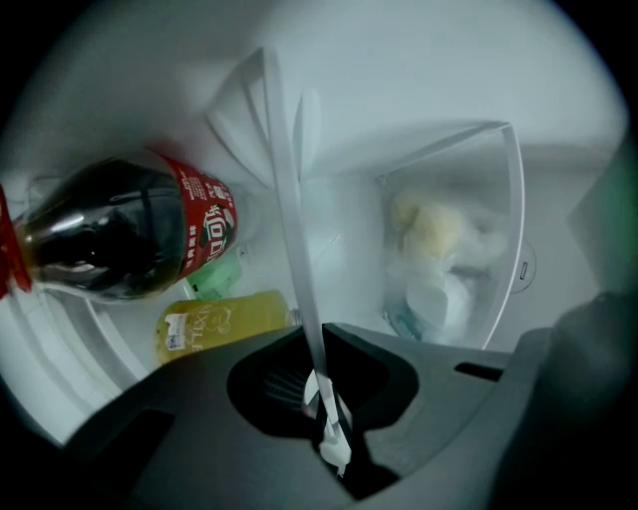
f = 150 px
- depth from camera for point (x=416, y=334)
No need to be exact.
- Point (x=416, y=334) sits about 274 mm away.
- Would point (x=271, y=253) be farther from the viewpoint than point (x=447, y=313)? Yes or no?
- yes
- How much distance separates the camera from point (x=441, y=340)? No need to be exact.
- Approximately 207 mm.
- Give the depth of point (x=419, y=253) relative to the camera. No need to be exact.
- The depth is 246 mm.
